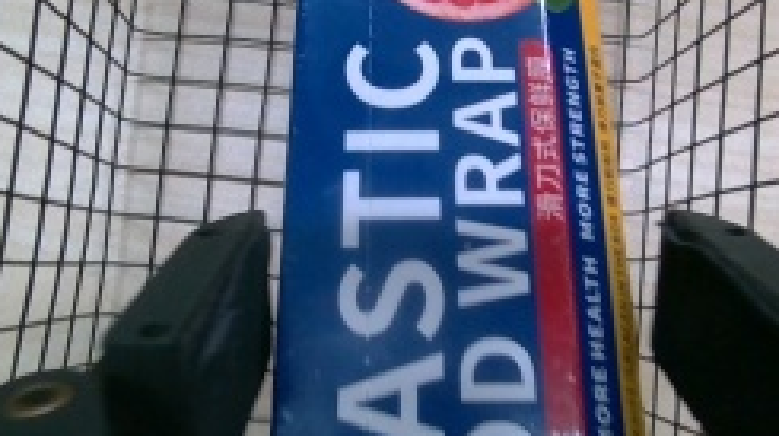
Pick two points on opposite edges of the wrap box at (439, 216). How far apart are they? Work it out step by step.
True span ≈ 4.1 cm
Edge pixels: (284, 216), (618, 216)
Span in pixels = 618 - 284 = 334 px
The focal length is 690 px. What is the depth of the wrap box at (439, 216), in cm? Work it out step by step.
Distance from the camera = focal length × true span / span in pixels = 690 × 4.1 / 334 = 8.5 cm
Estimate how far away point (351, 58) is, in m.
0.089
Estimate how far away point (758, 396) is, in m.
0.073
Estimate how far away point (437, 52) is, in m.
0.090
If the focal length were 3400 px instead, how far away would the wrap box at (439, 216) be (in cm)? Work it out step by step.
Distance from the camera = focal length × true span / span in pixels = 3400 × 4.1 / 334 = 41.7 cm
